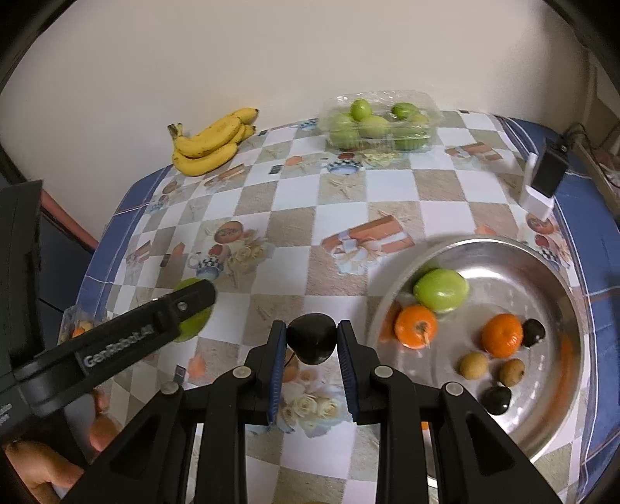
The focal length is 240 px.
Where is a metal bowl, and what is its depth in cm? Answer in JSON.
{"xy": [508, 278], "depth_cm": 18.0}
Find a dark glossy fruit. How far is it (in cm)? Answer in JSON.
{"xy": [310, 335], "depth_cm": 11.4}
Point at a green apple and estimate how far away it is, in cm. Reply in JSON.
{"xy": [360, 107], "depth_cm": 33.3}
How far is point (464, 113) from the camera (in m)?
0.316
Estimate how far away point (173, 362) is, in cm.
25.5
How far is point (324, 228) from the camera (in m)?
0.282
